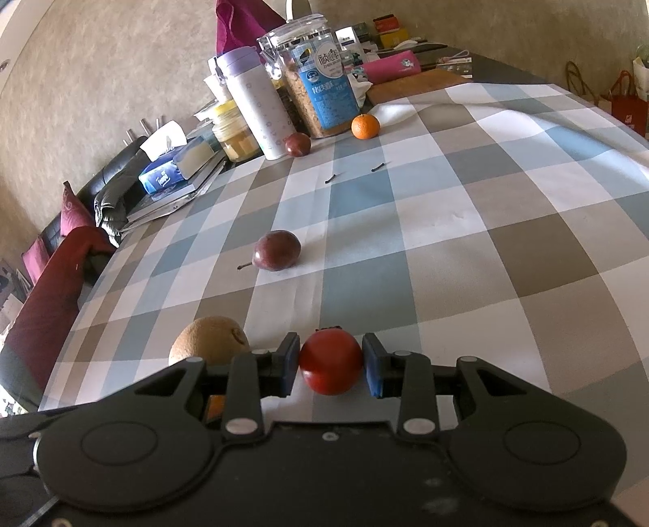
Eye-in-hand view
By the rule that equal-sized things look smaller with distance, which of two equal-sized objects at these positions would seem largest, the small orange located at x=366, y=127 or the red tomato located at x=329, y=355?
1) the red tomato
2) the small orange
1
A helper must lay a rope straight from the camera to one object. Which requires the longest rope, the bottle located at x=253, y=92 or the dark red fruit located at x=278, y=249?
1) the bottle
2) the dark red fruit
1
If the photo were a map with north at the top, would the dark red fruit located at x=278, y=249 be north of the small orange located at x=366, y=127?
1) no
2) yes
1
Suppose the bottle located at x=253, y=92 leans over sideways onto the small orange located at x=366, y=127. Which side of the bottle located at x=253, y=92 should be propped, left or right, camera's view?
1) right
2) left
1
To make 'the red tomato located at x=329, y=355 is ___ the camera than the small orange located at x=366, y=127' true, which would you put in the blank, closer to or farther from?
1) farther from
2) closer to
2
